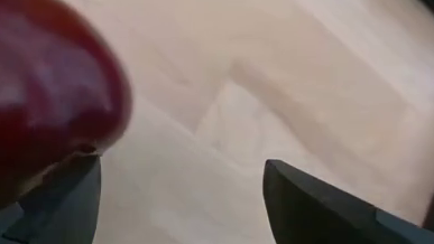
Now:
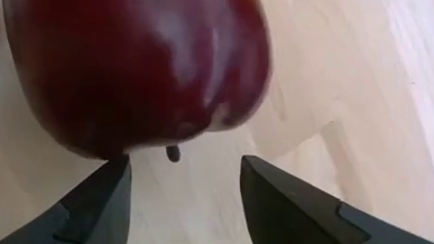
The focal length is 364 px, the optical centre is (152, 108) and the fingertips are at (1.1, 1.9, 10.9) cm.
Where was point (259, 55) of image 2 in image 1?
[107, 75]
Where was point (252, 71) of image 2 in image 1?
[105, 94]
